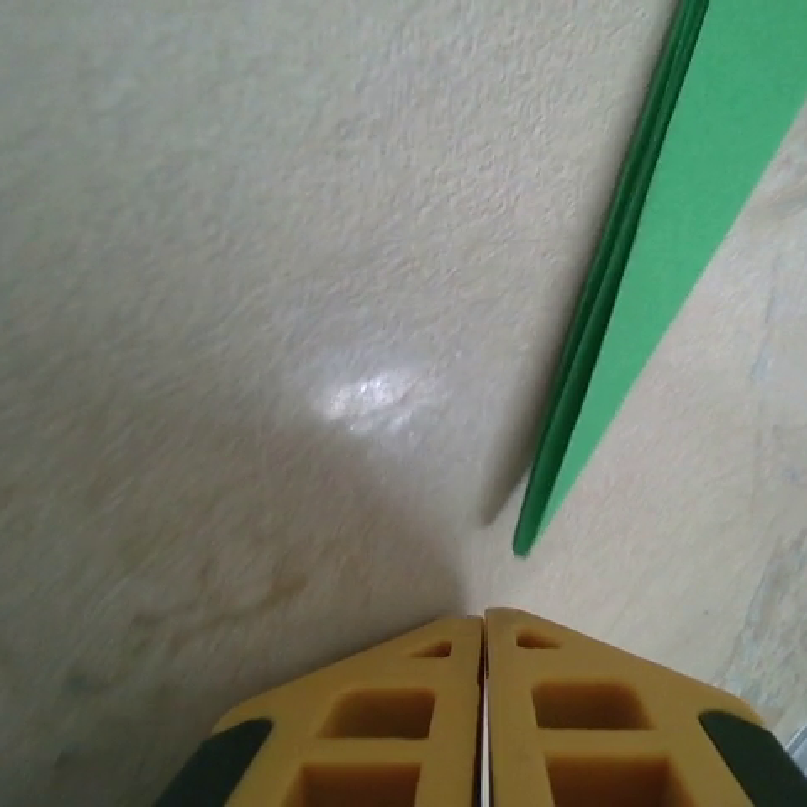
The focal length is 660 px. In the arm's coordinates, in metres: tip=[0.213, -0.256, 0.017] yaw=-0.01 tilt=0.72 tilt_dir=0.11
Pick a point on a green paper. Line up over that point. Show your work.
Green paper: pixel (722, 108)
Spot straight below the gripper: (466, 627)
Offset right in the image ≈ 0.045 m
Offset up in the image ≈ 0.071 m
Image right, in the arm's axes = (cos(yaw), sin(yaw)) = (cos(-0.01), sin(-0.01)) = (1.000, -0.010)
Image up, in the arm's axes = (-sin(yaw), cos(yaw)) = (0.010, 1.000)
Move = offset right * image right + offset up * image up = 0.045 * (1.000, -0.010) + 0.071 * (0.010, 1.000) = (0.046, 0.071) m
New position = tip + move = (0.213, -0.256) + (0.046, 0.071) = (0.259, -0.185) m
Distance to move = sqrt(0.046^2 + 0.071^2) = 0.085 m
Already lined up (within 0.02 m)? 0.085 >= 0.02, so no
